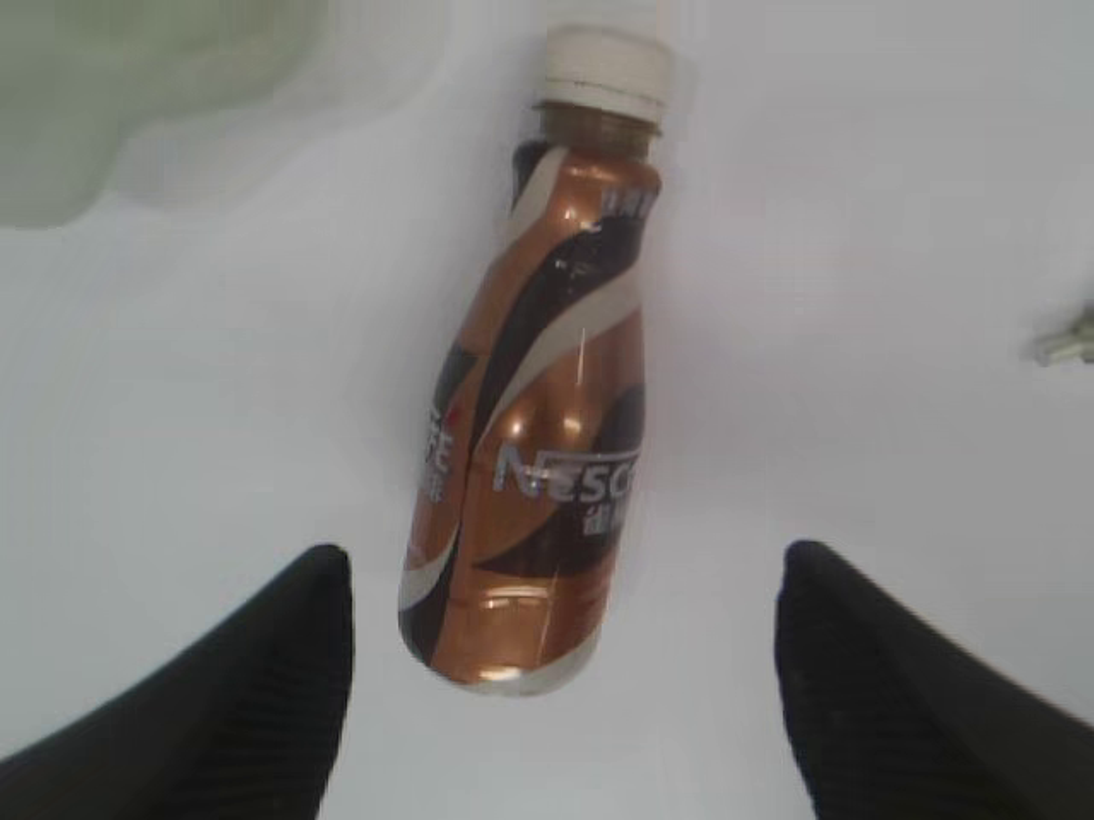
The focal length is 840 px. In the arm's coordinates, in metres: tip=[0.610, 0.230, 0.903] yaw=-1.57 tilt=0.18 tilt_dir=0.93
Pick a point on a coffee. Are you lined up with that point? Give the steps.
Coffee: at (534, 366)
Spot straight below the gripper: (611, 421)
Gap right in the image ~ -0.019 m
Gap up in the image ~ 0.014 m
Image right, in the arm's axes = (cos(yaw), sin(yaw)) = (cos(-1.57), sin(-1.57)) = (0.001, -1.000)
Image up, in the arm's axes = (-sin(yaw), cos(yaw)) = (1.000, 0.001)
Move = gap right * image right + gap up * image up = -0.019 * (0.001, -1.000) + 0.014 * (1.000, 0.001) = (0.014, 0.019) m
Goal = tip + move = (0.610, 0.230) + (0.014, 0.019) = (0.624, 0.249) m
Length of the move = sqrt(0.014**2 + 0.019**2) = 0.024 m
Lined up (within 0.02 m)? 0.024 >= 0.02, so no
